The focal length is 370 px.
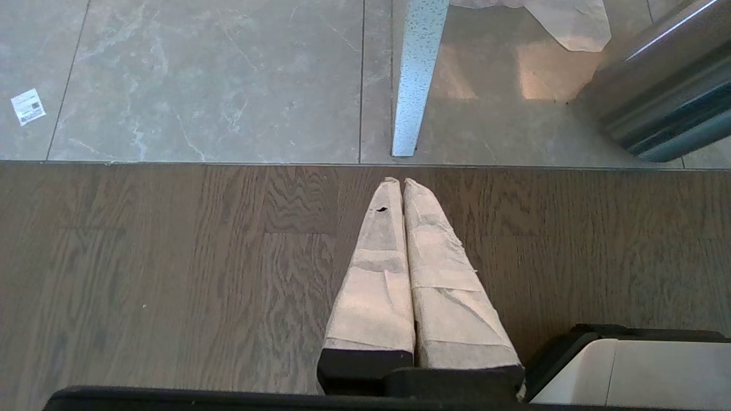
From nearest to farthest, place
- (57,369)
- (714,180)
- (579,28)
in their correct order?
(57,369) → (714,180) → (579,28)

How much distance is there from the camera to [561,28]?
78.9cm

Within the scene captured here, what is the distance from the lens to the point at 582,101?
2.444ft

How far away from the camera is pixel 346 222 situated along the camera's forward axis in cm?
69.2

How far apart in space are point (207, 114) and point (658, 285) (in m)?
0.910

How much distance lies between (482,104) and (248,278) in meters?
0.566

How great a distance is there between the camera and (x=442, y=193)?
0.702m

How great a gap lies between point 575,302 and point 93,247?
884 mm

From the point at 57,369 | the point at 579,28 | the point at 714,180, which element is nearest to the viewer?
the point at 57,369

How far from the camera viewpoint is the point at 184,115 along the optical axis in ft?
2.466

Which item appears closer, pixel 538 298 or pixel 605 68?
pixel 538 298

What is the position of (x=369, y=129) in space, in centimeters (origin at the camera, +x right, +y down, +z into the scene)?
(1.0, -16.5, 74.0)

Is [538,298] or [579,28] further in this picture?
[579,28]

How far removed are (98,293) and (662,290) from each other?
1011 mm

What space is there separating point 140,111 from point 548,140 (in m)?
0.823

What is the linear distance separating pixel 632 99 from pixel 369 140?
1.559 feet

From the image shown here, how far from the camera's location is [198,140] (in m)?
0.737

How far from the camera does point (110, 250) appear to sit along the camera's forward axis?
686 millimetres

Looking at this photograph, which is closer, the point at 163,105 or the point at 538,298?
the point at 538,298

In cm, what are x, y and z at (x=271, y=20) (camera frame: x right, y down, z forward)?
(-20.5, -42.2, 81.2)

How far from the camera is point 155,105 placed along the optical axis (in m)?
0.759

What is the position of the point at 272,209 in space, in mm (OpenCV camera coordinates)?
(-174, -5, 697)

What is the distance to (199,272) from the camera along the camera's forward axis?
0.669 meters
